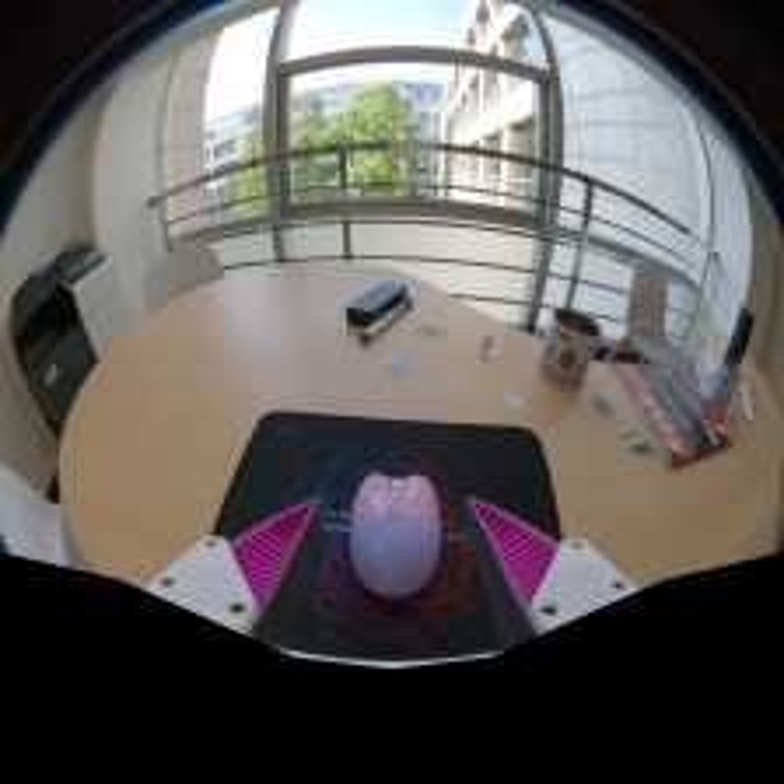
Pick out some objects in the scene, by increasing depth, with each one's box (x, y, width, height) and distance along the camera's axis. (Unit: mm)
black mouse pad: [214, 413, 350, 249], 173 mm
pink and purple computer mouse: [350, 472, 91, 126], 194 mm
small sticker: [616, 427, 38, 31], 284 mm
red and white mug: [539, 308, 63, 80], 317 mm
small sticker: [584, 392, 36, 28], 337 mm
small sticker: [382, 354, 28, 20], 399 mm
small sticker: [480, 336, 20, 24], 428 mm
small sticker: [413, 322, 35, 21], 459 mm
blue marker pen: [360, 298, 53, 45], 501 mm
white chair: [144, 242, 80, 73], 899 mm

